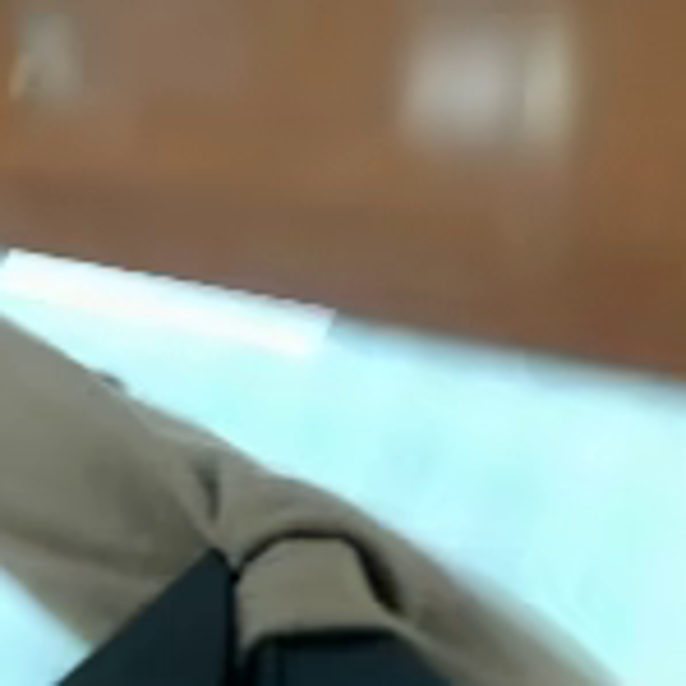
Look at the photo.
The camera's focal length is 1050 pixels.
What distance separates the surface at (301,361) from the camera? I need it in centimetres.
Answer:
It's 77.1 centimetres away.
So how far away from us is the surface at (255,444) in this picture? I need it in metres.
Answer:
Around 0.741 metres.
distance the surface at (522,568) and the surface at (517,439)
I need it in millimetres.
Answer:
About 87 millimetres.
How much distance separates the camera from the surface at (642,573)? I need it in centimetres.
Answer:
About 64.7 centimetres.
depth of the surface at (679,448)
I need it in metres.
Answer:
Somewhere near 0.683 metres.
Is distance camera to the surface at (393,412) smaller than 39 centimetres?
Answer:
no
